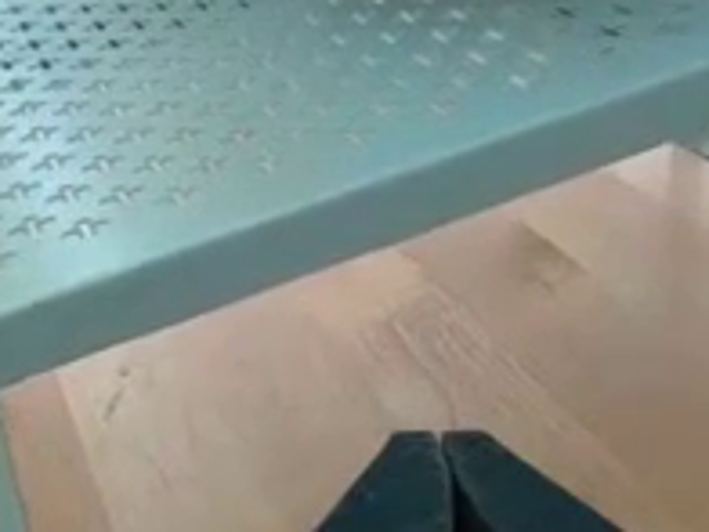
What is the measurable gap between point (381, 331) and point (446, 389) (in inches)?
1.71

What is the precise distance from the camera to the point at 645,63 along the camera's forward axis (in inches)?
8.14

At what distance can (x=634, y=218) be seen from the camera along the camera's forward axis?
1.481ft

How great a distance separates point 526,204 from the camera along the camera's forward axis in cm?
47.3

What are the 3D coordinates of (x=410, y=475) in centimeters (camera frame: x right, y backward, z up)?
(0.4, -9.3, -1.7)

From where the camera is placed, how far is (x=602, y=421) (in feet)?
1.168

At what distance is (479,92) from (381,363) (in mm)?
203

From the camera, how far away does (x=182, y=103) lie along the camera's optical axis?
226 millimetres

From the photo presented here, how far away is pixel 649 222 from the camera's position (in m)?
0.447

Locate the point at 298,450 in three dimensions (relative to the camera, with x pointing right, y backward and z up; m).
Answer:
(-0.018, -0.369, -0.058)

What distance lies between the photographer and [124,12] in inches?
10.99

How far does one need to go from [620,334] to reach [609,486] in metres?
0.073

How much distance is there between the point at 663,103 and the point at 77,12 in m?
0.151

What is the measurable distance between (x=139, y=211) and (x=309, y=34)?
2.86 inches

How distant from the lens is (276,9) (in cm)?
26.3

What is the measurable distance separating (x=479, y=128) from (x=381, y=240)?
0.025 meters

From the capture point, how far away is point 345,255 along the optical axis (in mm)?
190

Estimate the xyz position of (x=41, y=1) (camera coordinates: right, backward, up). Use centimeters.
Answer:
(-8.1, -30.0, 6.8)
